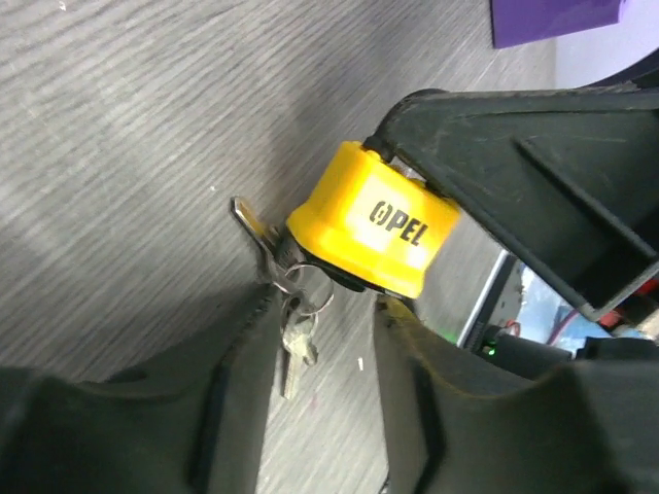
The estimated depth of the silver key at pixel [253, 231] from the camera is 5 inches.
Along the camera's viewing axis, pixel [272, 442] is 7 inches out.
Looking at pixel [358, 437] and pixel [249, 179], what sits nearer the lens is pixel [249, 179].
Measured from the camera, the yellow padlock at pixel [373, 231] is 5 inches away.
